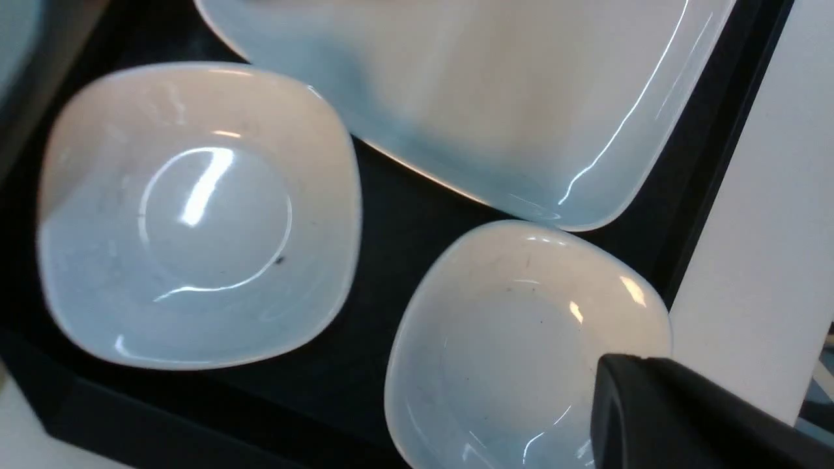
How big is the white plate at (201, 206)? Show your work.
Real span ≈ 12.6 cm
Edges: (38, 215), (360, 215)
Apparent span = 360 - 38 = 322 px
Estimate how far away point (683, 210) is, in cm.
30.2
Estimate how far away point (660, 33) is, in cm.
30.1
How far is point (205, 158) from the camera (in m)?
0.262
